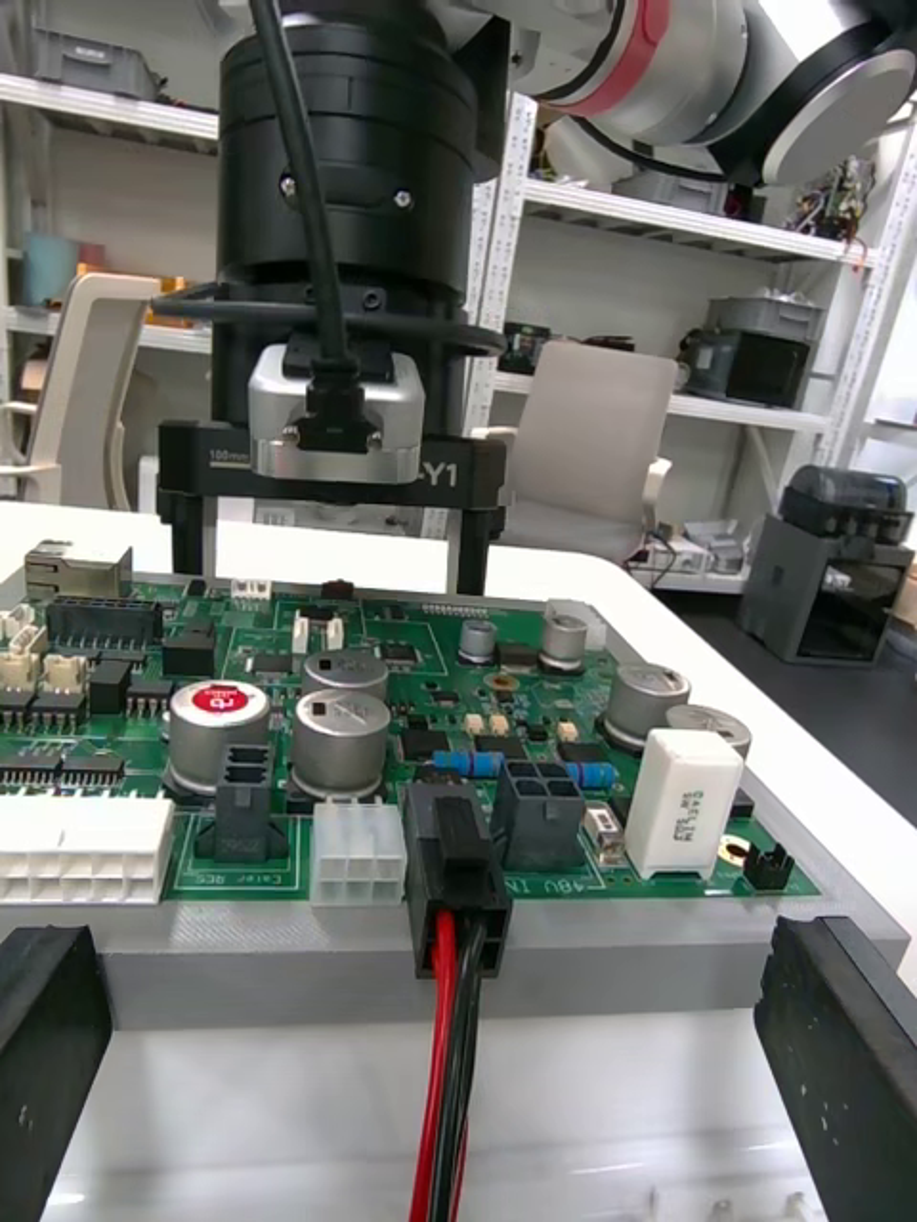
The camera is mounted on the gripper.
How much is the width of the white block in centimetres? Digits only.
1.6

Measure the white block for me, longest side. (Unit: centimetres) Digits only.
2.6

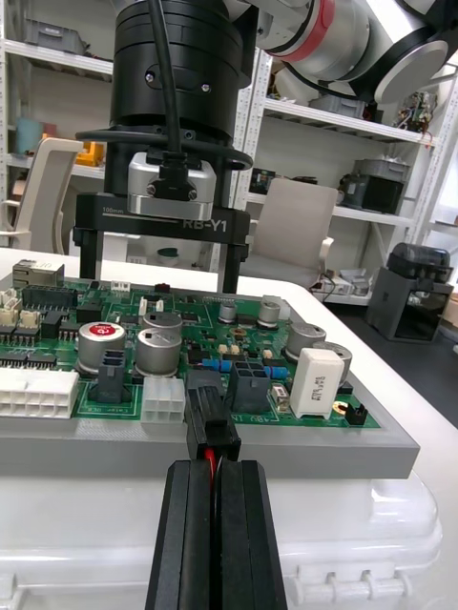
How much is the width of the black header in centimetres? Digits only.
1.6

